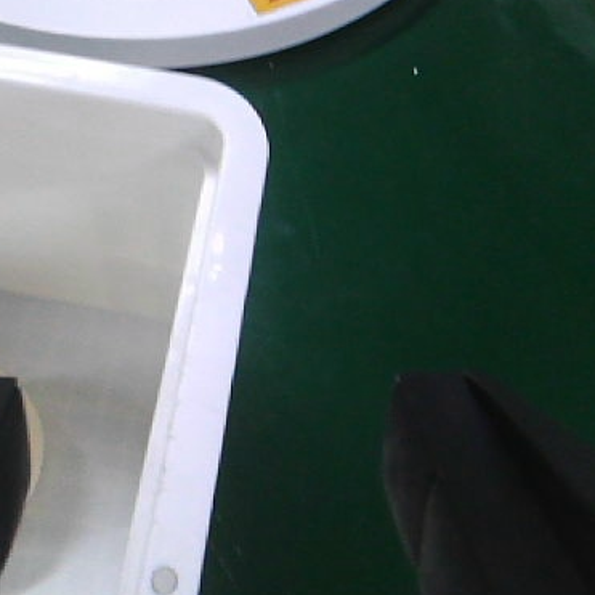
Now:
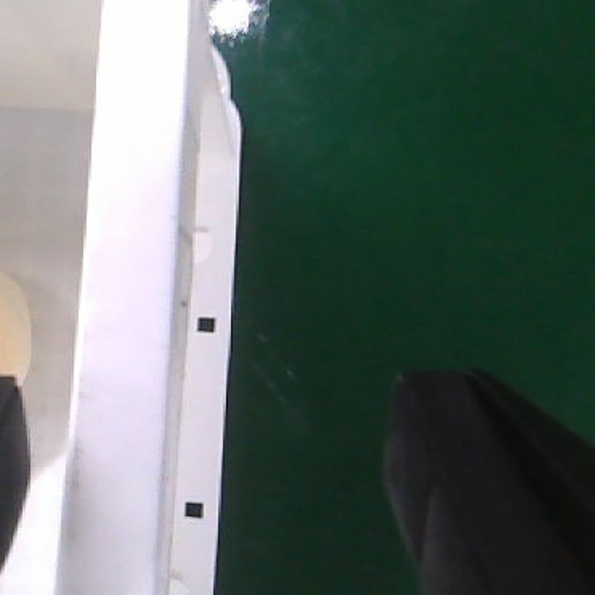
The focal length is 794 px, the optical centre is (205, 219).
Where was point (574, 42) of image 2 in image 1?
[476, 312]
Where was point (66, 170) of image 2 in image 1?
[80, 349]
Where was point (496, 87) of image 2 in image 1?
[418, 337]
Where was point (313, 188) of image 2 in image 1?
[272, 394]
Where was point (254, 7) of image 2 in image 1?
hidden
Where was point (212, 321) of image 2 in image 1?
hidden
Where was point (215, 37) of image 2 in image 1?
hidden
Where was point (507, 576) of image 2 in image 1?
on the gripper
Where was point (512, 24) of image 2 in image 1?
[431, 292]
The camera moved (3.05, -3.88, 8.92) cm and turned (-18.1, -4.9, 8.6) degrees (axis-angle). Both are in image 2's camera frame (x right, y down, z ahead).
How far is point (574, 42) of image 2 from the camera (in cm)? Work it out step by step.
Same point in image 1: (476, 312)
Lens distortion: small
Without the rotation = (476, 312) rotated by (18.1, 4.9, -8.6) degrees = (554, 8)
Parallax in y = 8 - 42 = -34 px
Pixels from centre = 8 - 219 = -211 px
Depth = (focal length · move down - pixels from centre · move ahead) / parallax = (794 · (-3.88) - (-211) · 8.92) / (-34) = (-3080.72 - (-1882.12)) / (-34) = -1198.6 / (-34) = 35.3 cm
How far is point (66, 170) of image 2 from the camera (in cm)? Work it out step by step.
Same point in image 1: (80, 349)
Lens distortion: small
Without the rotation = (80, 349) rotated by (18.1, 4.9, -8.6) degrees = (151, 109)
Parallax in x = 151 - 66 = 85 px
Pixels from centre = 151 - 205 = -54 px
Depth = (focal length · move right - pixels from centre · move ahead) / parallax = (794 · 3.05 - (-54) · 8.92) / 85 = (2421.7 - (-481.68)) / 85 = 2903.38 / 85 = 34.2 cm
